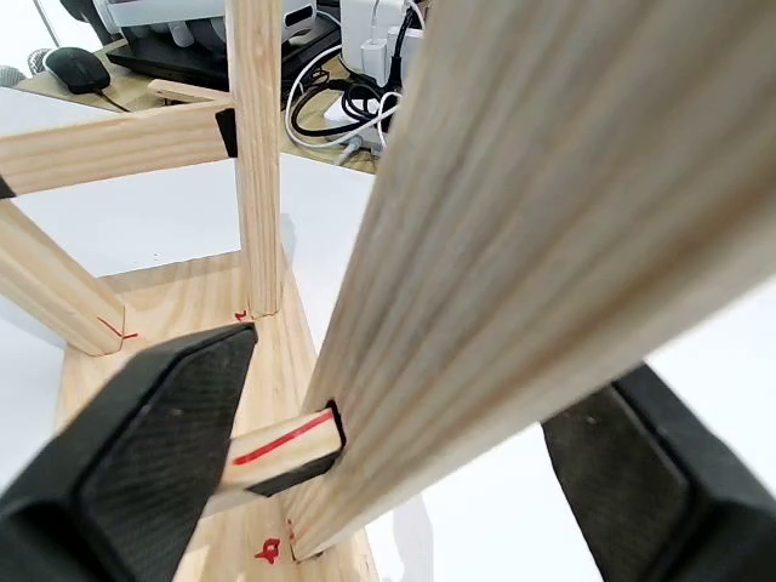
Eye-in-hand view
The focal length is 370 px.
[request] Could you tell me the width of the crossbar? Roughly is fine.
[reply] It measures about 15 millimeters.
